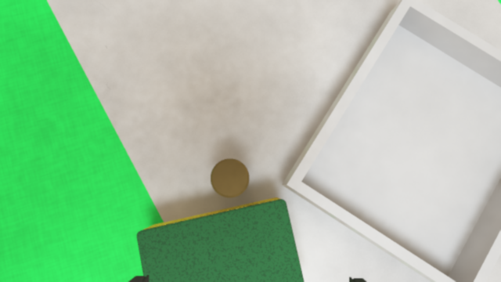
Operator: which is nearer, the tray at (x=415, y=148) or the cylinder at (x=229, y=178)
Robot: cylinder
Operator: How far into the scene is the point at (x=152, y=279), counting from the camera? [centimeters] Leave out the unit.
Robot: 21.8
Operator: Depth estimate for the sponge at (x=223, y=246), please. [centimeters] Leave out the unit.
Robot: 22.2
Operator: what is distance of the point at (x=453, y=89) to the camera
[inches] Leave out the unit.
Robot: 10.9
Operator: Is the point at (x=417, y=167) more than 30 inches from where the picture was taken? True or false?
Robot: False.
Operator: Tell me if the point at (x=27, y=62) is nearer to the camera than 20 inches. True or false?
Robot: True.
